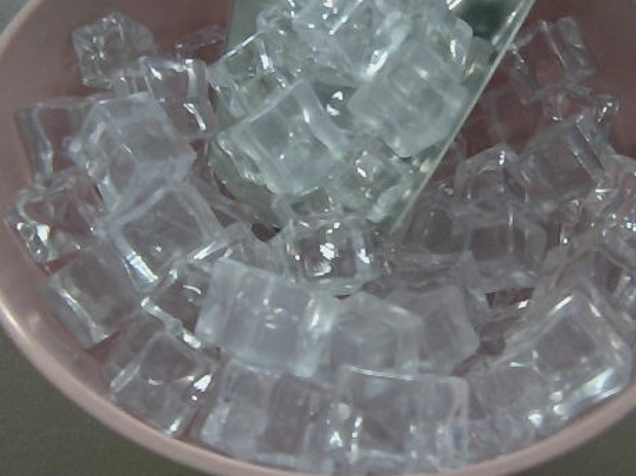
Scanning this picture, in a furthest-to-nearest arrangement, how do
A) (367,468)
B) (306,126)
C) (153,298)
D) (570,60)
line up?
(570,60) > (306,126) > (153,298) > (367,468)

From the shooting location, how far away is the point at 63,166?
19.3 centimetres

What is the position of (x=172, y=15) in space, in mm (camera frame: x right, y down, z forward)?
(-51, -78, 229)

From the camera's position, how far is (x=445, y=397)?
15.8 centimetres

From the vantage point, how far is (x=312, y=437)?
0.154m

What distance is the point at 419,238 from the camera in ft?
0.675

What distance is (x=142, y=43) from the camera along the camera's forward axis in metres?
0.217

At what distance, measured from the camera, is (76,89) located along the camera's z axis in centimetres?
20.8

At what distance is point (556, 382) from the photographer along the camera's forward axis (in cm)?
15.5

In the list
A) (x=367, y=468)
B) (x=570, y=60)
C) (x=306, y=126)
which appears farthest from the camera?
(x=570, y=60)

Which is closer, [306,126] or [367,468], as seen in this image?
[367,468]

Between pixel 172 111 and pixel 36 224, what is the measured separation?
2.15 inches

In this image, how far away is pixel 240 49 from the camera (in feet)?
0.647

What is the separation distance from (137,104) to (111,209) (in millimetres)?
36

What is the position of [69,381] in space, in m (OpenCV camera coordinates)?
(-0.051, 0.030, 0.136)

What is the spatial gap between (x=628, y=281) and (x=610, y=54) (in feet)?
0.268

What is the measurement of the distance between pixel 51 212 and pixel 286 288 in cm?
6.7

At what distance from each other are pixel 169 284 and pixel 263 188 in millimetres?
41

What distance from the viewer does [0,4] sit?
33.6 cm

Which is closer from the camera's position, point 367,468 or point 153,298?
point 367,468

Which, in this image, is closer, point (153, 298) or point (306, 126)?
point (153, 298)

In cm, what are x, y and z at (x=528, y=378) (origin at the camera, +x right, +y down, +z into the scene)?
(5.2, 3.5, 15.7)

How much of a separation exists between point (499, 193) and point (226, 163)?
0.087 metres
